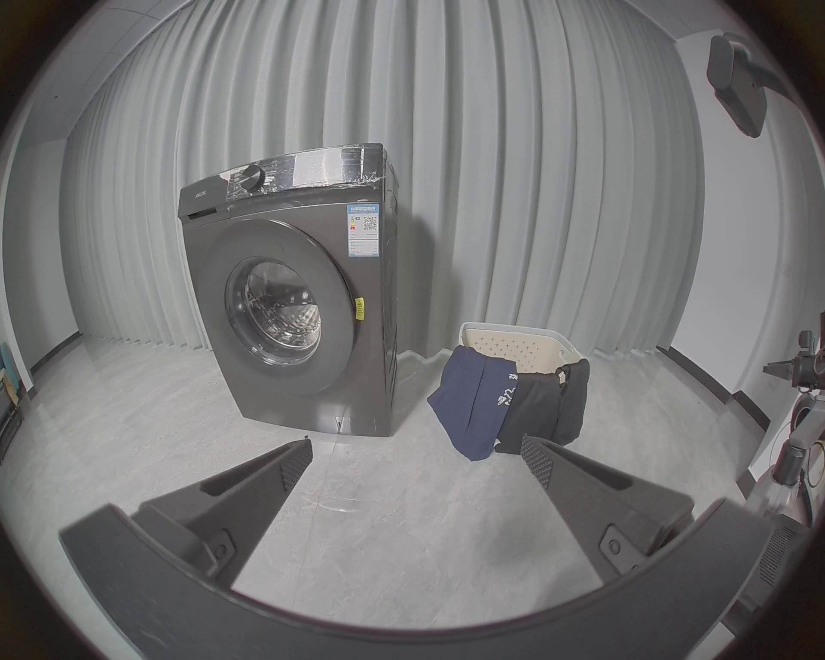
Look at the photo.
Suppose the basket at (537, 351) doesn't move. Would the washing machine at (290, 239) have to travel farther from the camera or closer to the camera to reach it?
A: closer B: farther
B
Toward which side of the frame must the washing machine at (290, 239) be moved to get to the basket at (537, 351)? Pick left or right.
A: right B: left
A
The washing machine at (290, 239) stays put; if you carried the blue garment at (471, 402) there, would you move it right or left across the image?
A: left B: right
A
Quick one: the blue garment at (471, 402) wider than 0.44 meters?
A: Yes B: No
B
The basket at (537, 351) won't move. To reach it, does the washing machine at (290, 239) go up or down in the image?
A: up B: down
B
